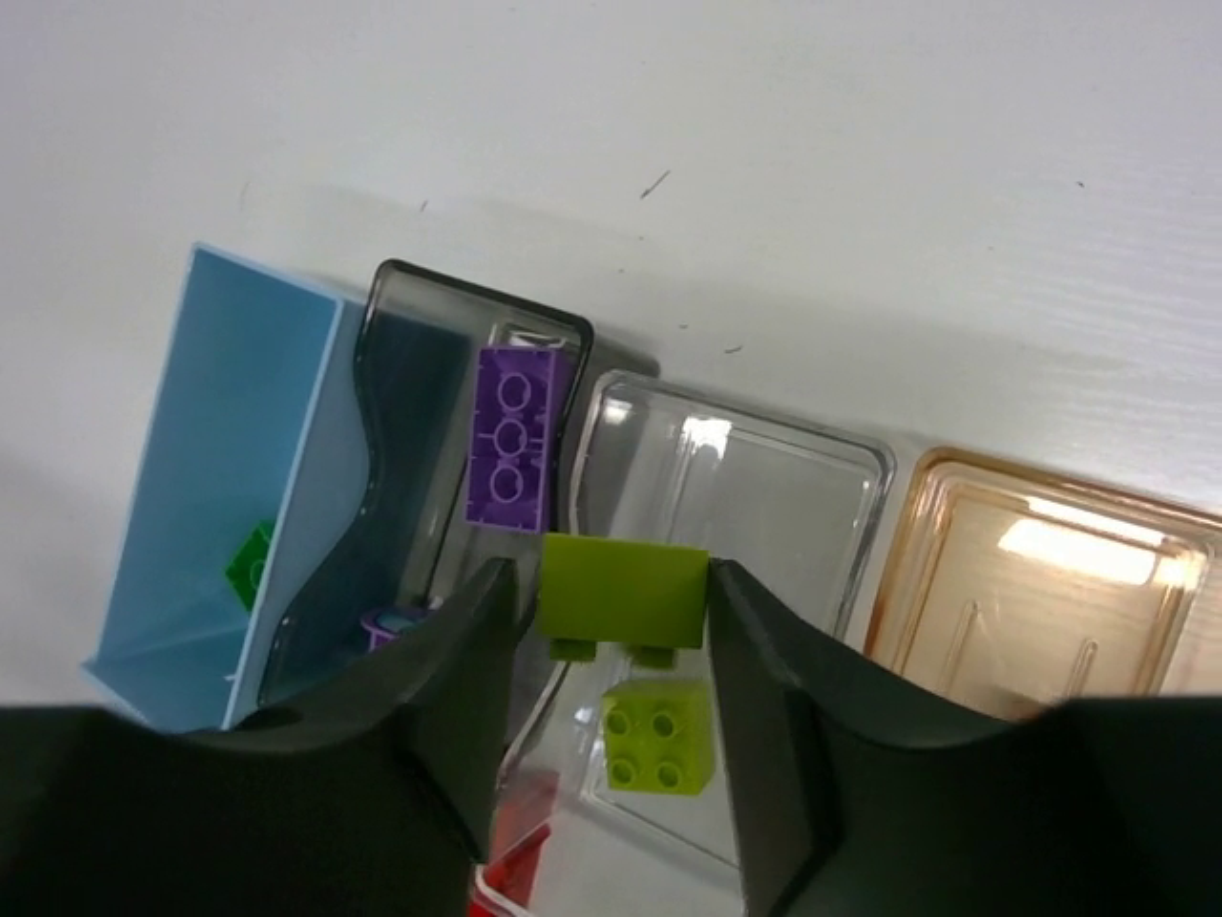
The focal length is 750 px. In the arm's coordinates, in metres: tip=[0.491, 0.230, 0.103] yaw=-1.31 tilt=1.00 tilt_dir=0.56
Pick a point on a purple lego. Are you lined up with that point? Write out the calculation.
Purple lego: at (520, 381)
Where the gripper would land if lowered vertically: (610, 576)
Error right in the picture ~ -0.075 m
Error up in the picture ~ 0.060 m
Picture right, in the arm's axes = (cos(yaw), sin(yaw)) = (cos(-1.31), sin(-1.31)) = (0.258, -0.966)
Picture up, in the arm's axes = (-sin(yaw), cos(yaw)) = (0.966, 0.258)
Move = error right * picture right + error up * picture up = -0.075 * (0.258, -0.966) + 0.060 * (0.966, 0.258) = (0.039, 0.088) m
Goal = tip + move = (0.491, 0.230) + (0.039, 0.088) = (0.530, 0.318) m
Distance to move = sqrt(0.039**2 + 0.088**2) = 0.096 m
Lined up (within 0.02 m)? 0.096 >= 0.02, so no
